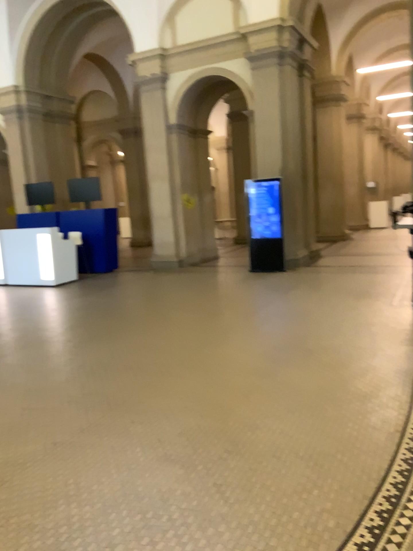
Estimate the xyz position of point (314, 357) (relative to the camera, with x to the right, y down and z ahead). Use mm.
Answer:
(939, 733, 4055)

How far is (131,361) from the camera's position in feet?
14.0

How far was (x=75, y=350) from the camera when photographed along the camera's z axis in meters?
4.67

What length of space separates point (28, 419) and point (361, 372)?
2517mm

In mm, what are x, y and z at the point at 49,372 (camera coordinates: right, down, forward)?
(-1411, 880, 4121)

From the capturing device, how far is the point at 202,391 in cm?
350

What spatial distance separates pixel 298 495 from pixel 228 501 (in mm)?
344

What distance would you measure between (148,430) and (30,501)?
83cm

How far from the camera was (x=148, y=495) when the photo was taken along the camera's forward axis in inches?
90.5

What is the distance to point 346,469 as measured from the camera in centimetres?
239

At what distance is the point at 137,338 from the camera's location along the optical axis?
4.98 metres

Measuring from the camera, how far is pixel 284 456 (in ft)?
8.37

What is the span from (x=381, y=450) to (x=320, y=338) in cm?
204

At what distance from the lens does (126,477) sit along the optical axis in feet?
8.05

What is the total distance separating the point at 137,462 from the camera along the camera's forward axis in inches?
102

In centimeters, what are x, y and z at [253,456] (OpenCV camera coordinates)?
(26, 102, 257)
